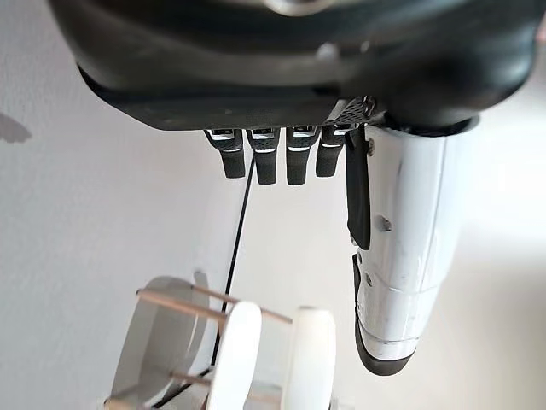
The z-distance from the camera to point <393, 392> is 110.7 cm.
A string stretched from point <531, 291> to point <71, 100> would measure 165.7 cm.
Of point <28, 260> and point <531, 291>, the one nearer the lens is point <28, 260>.
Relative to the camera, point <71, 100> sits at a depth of 62.6 cm.
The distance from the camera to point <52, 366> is 66.5 cm.
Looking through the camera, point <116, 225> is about 78.9 cm away.
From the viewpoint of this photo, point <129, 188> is 81.6 cm away.
